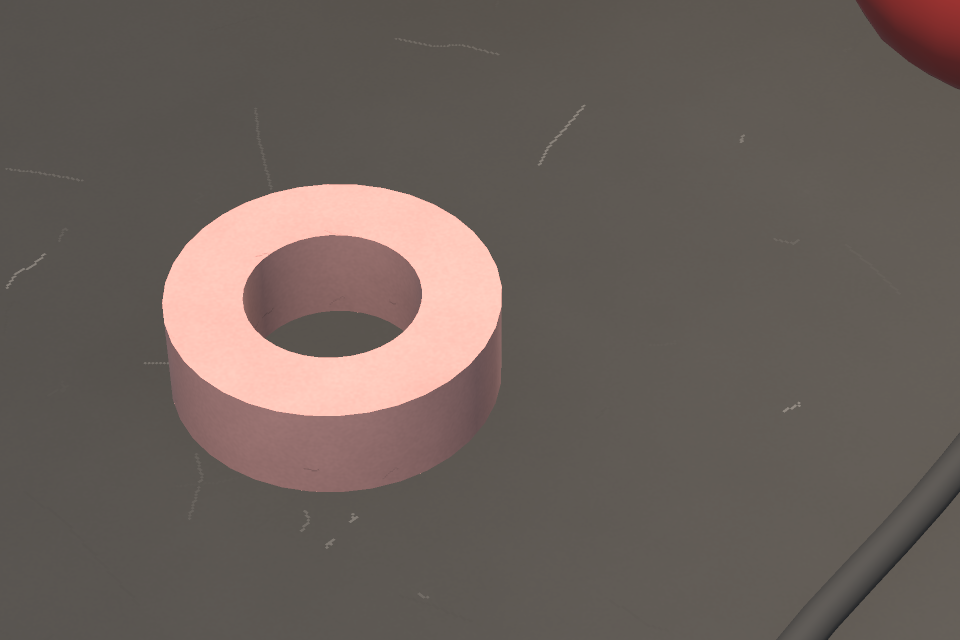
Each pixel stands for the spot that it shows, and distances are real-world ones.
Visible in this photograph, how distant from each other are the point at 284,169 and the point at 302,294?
4.3 centimetres

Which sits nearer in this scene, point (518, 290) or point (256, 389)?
point (256, 389)

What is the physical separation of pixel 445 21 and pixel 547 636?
0.169m

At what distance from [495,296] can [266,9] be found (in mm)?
121

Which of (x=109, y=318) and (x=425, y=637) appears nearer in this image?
(x=425, y=637)

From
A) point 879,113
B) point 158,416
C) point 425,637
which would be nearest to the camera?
point 425,637

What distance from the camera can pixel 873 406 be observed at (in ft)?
1.621

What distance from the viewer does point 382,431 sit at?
471 mm

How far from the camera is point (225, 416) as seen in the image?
1.555ft

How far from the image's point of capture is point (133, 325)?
0.510 metres

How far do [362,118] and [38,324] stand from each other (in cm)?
8.4

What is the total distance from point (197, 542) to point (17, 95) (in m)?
0.130

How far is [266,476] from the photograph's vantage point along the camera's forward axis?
0.479 metres

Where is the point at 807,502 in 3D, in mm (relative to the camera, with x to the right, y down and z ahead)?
(57, 32, 477)

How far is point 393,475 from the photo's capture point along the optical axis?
47.9 centimetres

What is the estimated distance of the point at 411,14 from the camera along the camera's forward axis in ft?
1.897

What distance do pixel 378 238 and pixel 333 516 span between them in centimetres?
5.5

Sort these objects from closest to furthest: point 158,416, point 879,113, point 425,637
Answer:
point 425,637
point 158,416
point 879,113

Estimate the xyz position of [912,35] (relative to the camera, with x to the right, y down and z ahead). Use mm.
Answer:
(84, -55, 532)

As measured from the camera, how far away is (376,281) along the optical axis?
19.88 inches

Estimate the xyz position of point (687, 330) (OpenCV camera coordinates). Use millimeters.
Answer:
(39, 2, 508)

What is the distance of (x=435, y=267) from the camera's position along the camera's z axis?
1.617 feet

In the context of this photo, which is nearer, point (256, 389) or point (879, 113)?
point (256, 389)
